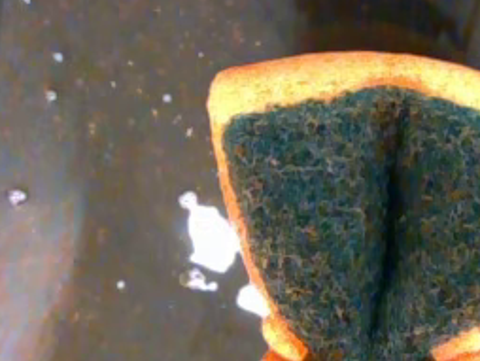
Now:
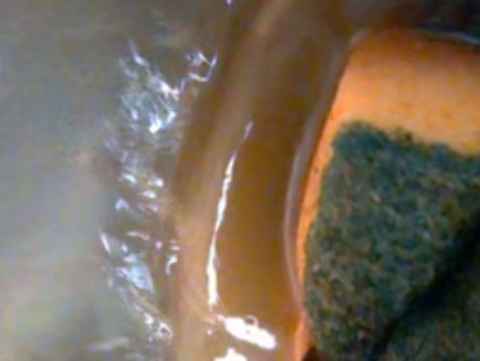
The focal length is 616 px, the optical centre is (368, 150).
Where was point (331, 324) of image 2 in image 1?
moved
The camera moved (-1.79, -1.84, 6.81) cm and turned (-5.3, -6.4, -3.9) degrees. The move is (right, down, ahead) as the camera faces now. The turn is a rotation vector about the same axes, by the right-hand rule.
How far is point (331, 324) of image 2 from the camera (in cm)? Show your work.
Match in image 1: it moved, so can't triangulate
Estimated depth ~ 9.2 cm
